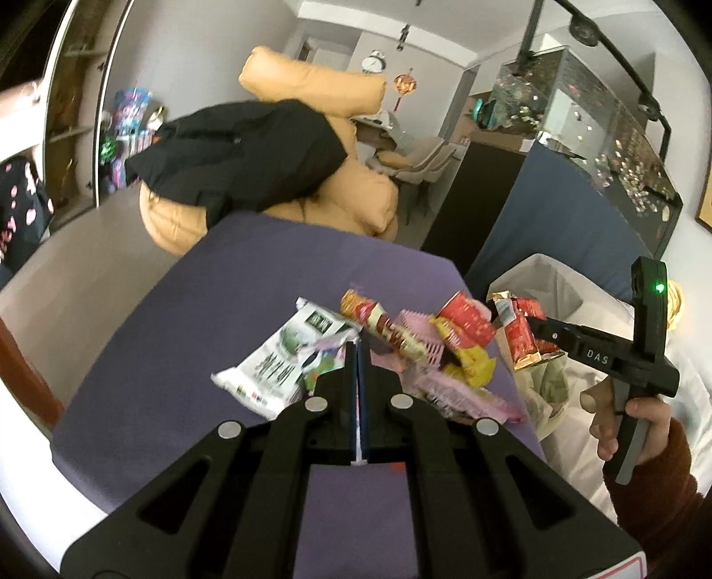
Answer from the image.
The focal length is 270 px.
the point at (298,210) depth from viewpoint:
71.8 cm
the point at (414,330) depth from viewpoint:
32.6 cm
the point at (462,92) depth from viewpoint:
323.0 cm
